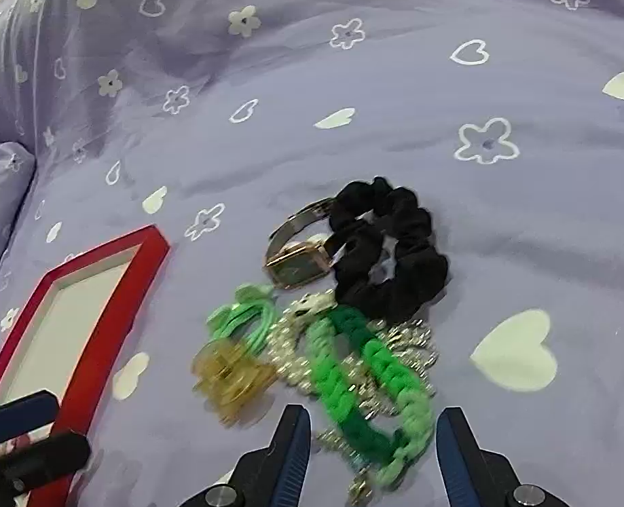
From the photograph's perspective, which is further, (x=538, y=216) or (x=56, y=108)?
(x=56, y=108)

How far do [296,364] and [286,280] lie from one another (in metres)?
0.066

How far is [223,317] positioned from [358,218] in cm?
9.6

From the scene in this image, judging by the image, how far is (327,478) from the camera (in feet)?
0.506

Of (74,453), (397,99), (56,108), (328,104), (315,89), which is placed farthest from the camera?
(56,108)

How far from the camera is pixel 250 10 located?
46.4 centimetres

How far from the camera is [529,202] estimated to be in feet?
0.671

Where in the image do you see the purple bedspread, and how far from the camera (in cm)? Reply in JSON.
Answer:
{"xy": [564, 48], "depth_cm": 29.1}

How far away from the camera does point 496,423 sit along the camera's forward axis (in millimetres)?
138

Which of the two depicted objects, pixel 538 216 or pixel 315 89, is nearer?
pixel 538 216

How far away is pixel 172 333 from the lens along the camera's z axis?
27.8 cm

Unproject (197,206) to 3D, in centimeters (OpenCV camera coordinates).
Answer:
(-11.3, -4.8, 40.2)

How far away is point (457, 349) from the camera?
170mm

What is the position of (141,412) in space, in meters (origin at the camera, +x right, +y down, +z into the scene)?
(-0.110, 0.095, 0.234)

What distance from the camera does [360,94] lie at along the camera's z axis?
36.4 centimetres

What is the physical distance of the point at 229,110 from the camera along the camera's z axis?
46.9cm

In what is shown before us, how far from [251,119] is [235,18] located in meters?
0.168

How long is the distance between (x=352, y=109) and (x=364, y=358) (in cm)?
25.1
